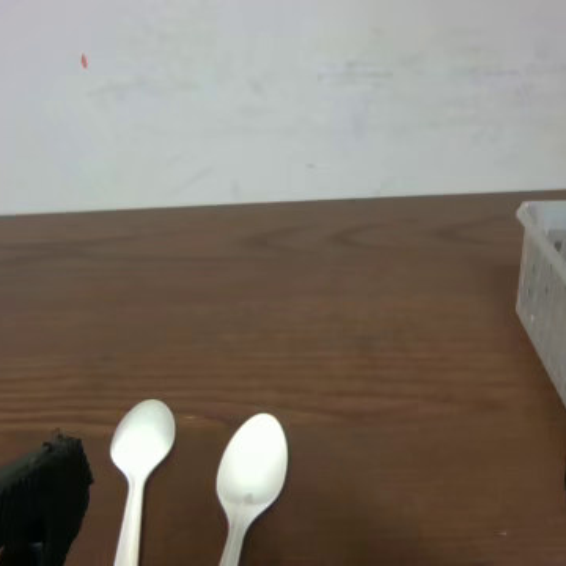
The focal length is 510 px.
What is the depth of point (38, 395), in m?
0.348
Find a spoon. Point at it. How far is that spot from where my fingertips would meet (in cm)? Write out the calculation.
Where the fingertips would meet: pixel (316, 465), depth ≈ 9.5 cm
Spoon: pixel (252, 464), depth ≈ 28.3 cm
Ahead = object depth − fingertip depth = 28.3 − 9.5 = 18.8 cm
Right of the fingertips ≈ -3.7 cm
Down from the fingertips ≈ 6.6 cm
Total distance = √(ahead² + right² + down²) = √(18.8² + (-3.7)² + 6.6²) = 20.3 cm
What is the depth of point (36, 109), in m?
0.544
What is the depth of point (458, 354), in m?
0.375
